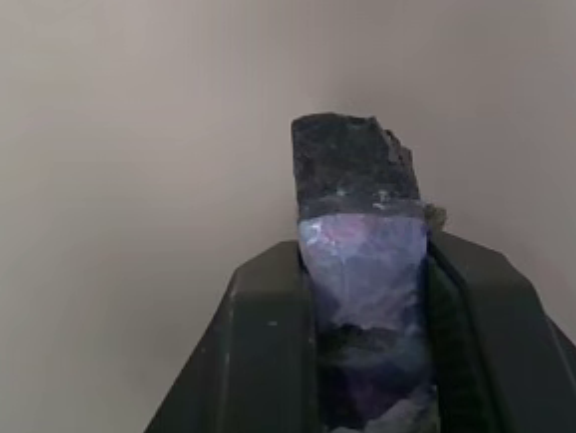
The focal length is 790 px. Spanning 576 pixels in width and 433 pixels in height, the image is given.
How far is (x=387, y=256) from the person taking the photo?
8.4 centimetres

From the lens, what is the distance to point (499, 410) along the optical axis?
65mm

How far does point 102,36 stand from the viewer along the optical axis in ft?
0.47

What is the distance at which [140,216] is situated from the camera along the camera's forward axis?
0.12 m

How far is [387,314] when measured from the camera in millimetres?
83

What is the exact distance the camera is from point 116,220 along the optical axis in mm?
125

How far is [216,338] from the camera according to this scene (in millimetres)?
72

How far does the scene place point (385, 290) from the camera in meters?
0.08

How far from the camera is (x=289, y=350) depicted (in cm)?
6.9

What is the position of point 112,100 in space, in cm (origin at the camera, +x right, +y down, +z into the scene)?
(-3.1, -2.0, 13.8)

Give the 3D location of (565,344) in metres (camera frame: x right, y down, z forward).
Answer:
(0.025, 0.011, 0.070)
